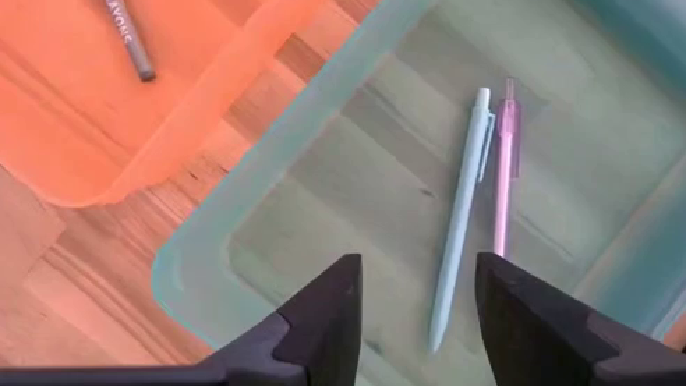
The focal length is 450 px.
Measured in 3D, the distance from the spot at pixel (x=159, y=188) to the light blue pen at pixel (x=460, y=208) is 165 millimetres.
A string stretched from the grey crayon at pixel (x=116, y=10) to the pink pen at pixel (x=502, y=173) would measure 222 millimetres.
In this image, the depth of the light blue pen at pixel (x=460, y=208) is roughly 248 millimetres.
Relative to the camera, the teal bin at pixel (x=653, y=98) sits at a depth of 247 millimetres.
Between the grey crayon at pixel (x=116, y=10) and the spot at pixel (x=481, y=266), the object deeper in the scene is the grey crayon at pixel (x=116, y=10).
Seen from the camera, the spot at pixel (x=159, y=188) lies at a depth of 253 millimetres.
